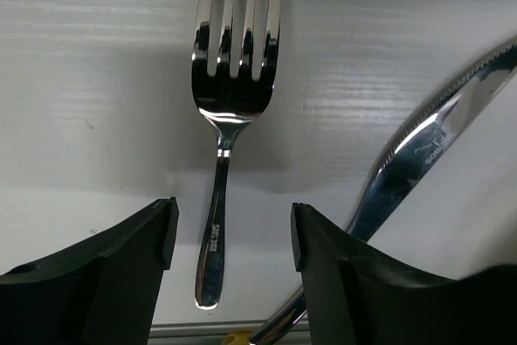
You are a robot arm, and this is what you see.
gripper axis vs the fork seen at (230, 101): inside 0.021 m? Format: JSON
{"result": false}

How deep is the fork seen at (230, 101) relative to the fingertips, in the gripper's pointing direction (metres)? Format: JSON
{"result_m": 0.013}

